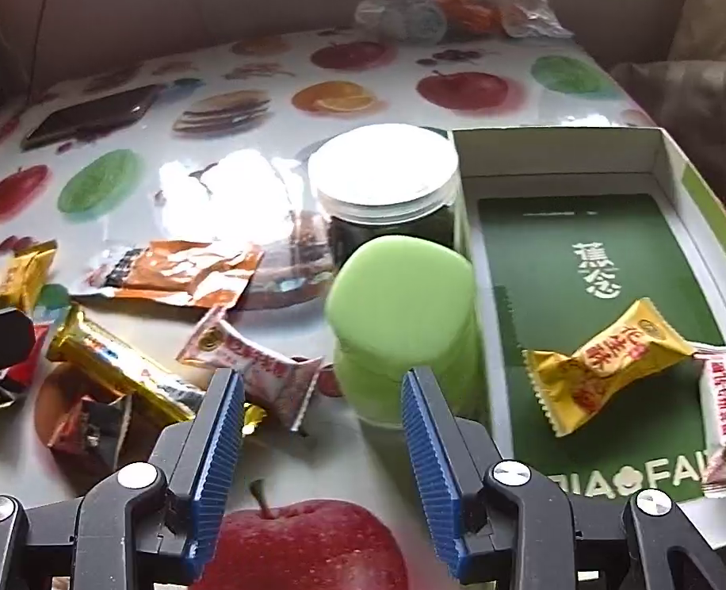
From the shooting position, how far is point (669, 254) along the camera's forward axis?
23.6 cm

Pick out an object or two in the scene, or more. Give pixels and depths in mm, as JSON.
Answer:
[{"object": "yellow peanut candy", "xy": [605, 358], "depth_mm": 180}, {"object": "green jar", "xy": [399, 316], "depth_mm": 158}]

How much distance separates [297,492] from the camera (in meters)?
0.182

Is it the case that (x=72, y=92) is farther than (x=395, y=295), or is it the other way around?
(x=72, y=92)

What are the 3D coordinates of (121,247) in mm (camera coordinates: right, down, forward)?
(-159, -29, 294)

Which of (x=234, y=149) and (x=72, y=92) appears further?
(x=72, y=92)

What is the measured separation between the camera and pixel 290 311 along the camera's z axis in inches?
9.65

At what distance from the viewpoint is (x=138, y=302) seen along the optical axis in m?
0.258

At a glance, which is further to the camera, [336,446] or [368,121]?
[368,121]

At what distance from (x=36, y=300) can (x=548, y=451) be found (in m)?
0.306

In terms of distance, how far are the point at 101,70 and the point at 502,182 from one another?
622mm

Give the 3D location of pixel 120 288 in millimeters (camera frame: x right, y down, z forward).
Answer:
(-142, -2, 262)

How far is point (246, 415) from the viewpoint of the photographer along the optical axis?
0.635 feet

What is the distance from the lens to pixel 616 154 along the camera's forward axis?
0.900 ft

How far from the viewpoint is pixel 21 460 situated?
0.632 ft

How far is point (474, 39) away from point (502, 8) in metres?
0.072

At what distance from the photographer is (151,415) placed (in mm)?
190

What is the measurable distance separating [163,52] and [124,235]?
1.450 ft
